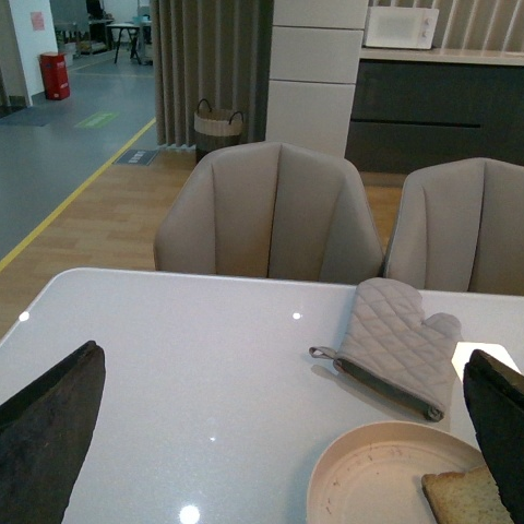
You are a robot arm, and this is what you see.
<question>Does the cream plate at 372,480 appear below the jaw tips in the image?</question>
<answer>yes</answer>
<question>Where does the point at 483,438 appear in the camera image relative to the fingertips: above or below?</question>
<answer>below</answer>
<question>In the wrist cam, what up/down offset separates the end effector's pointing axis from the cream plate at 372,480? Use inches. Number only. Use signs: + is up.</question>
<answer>-13.2</answer>
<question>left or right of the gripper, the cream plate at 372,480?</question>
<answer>right</answer>
